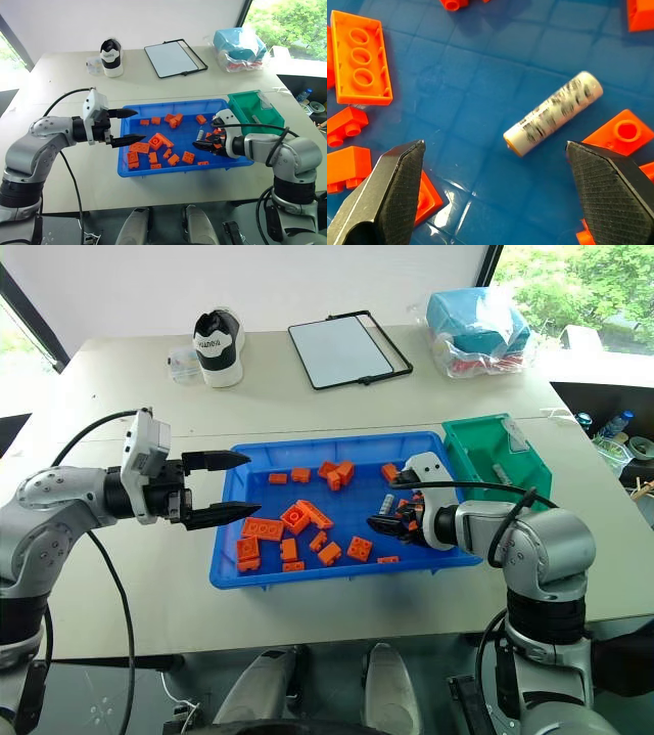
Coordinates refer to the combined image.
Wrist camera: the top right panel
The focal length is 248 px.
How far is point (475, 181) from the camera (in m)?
0.14
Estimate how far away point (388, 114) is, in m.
0.17
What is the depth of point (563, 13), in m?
0.14
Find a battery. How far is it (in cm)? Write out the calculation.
Location: (552, 114)
Edges: (543, 101), (562, 125)
Span in pixels = sqrt((562 - 543)^2 + (125 - 101)^2) = 31 px
Real span: about 1.5 cm
Distance = focal length * real span / span in pixels = 248 * 1.5 / 31 = 12.0 cm
